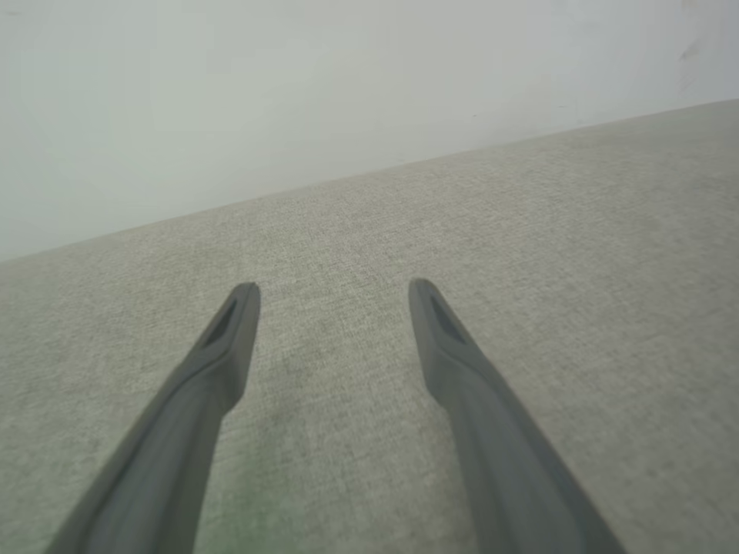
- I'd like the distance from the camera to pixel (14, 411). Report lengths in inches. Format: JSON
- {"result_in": 5.1}
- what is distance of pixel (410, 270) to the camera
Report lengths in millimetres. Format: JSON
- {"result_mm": 175}
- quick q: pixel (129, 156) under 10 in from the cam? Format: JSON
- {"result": false}
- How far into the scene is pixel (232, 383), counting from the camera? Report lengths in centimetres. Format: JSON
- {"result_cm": 8.9}
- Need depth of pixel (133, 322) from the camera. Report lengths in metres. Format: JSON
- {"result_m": 0.165}
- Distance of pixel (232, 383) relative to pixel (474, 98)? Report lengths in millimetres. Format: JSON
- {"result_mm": 507}
